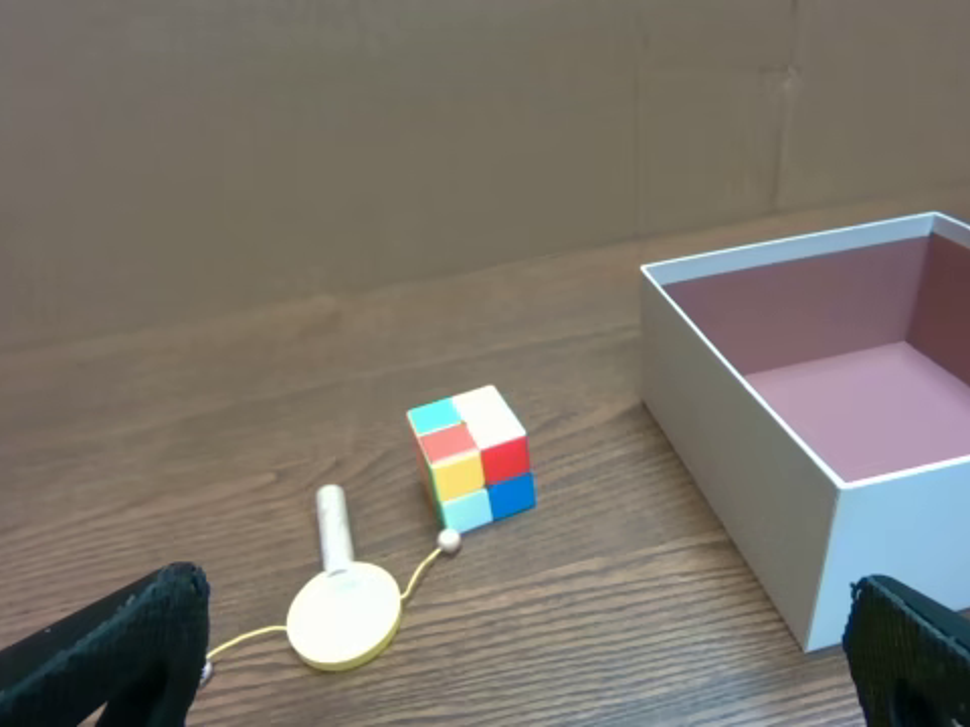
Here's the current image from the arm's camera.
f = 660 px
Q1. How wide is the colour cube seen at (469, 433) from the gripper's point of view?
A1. approx. 50 mm

